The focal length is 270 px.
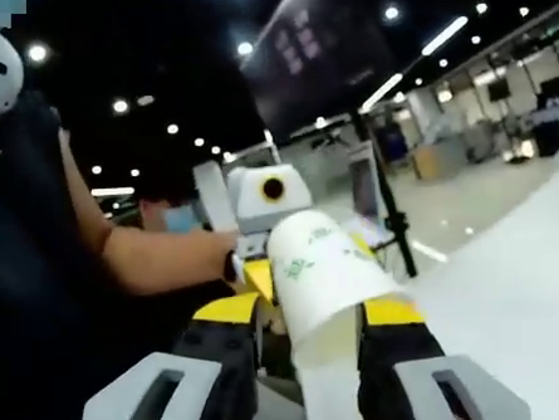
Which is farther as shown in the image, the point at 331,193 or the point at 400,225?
the point at 331,193

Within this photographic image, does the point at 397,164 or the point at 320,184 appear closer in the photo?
the point at 397,164

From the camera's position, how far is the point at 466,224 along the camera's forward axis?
249.4cm

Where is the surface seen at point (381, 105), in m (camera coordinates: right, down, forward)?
(2.349, -2.417, 5.514)

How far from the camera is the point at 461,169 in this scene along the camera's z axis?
14.908ft

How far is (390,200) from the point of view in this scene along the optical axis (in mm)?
773

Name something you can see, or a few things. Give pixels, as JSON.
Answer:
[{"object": "tripod stand", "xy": [388, 204]}]

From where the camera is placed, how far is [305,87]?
0.69 metres

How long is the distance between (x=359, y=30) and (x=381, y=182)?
1.494 feet

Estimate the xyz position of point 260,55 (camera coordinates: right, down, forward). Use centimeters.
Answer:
(-7.5, -52.3, 80.2)

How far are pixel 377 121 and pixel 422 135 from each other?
3.722 ft

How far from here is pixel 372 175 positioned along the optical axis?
633 millimetres

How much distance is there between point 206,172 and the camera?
713.5 centimetres

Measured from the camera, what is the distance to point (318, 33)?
1.818 ft

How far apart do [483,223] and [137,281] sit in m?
3.10

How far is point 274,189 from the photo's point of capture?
26.8 cm

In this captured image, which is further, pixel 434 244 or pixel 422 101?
pixel 422 101

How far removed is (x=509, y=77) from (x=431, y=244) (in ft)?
14.19
